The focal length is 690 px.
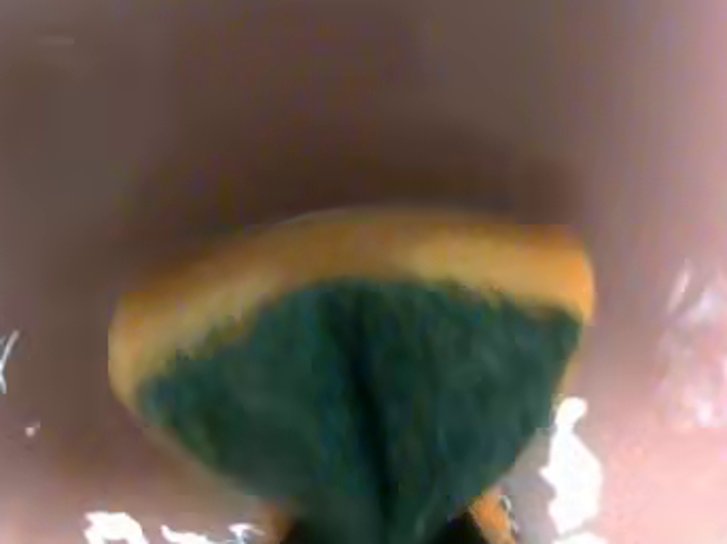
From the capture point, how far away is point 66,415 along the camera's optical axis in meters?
0.087

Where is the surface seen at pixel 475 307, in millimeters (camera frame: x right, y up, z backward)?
(13, -4, -78)

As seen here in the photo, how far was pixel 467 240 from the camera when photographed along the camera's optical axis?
0.260 feet

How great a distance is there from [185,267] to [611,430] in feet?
0.209

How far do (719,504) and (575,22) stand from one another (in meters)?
0.077

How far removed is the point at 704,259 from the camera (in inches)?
3.75

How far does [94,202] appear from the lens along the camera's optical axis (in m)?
0.082

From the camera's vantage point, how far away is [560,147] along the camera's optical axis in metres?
0.088

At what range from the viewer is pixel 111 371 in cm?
8.4

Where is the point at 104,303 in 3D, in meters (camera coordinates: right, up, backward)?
(-0.031, -0.004, -0.084)

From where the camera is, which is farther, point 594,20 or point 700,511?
point 700,511

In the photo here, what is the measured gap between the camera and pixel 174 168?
81 millimetres

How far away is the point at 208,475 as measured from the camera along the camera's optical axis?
0.090 metres

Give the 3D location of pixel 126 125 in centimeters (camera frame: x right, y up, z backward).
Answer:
(-2.8, 1.7, -8.1)

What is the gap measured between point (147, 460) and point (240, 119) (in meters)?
0.045

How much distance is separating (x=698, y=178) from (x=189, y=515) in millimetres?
82

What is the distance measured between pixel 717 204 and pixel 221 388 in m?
0.070

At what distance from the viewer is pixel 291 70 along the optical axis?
0.266ft

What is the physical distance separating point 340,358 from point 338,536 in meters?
0.019

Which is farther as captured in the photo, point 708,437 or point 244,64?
point 708,437
